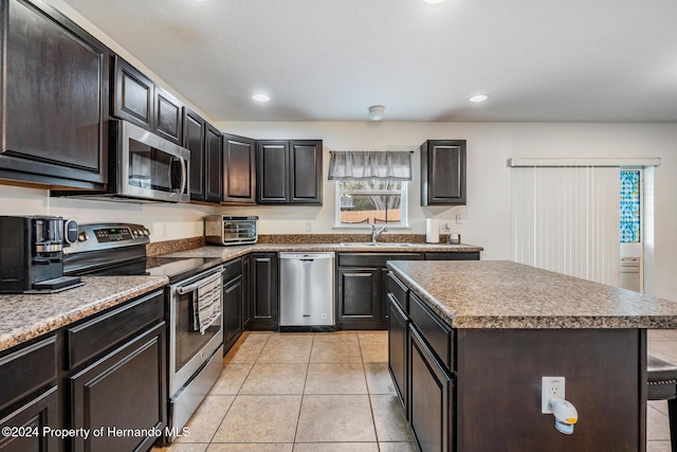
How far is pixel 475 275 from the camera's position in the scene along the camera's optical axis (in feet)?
5.39

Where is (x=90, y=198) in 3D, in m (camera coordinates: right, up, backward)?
(-1.51, 0.17, -1.85)

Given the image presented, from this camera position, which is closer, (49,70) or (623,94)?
(49,70)

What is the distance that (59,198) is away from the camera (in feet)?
5.73

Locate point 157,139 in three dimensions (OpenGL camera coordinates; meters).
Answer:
(-1.14, 0.54, -1.91)

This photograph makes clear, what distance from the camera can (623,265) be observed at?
155 inches

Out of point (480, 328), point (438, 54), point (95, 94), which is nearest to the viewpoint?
point (480, 328)

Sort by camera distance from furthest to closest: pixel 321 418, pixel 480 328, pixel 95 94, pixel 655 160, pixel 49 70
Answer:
pixel 655 160, pixel 321 418, pixel 95 94, pixel 49 70, pixel 480 328

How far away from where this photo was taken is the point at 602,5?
1794mm

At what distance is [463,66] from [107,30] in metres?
2.63

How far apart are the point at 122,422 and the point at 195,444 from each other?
0.54 m

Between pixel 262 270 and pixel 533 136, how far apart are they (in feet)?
12.3

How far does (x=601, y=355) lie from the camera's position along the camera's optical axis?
0.96 metres

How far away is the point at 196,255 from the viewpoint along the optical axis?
2566 mm

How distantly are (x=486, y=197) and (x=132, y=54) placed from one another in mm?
3968

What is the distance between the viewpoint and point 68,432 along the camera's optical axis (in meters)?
1.01

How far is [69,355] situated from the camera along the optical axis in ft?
3.31

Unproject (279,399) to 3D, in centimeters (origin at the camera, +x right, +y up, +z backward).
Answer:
(-40, -117, -206)

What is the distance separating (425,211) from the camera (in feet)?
13.0

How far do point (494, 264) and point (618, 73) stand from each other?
2152mm

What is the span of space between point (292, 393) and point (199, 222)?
7.23 feet

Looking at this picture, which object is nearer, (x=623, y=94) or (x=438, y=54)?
(x=438, y=54)

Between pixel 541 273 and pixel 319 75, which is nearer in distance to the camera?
pixel 541 273
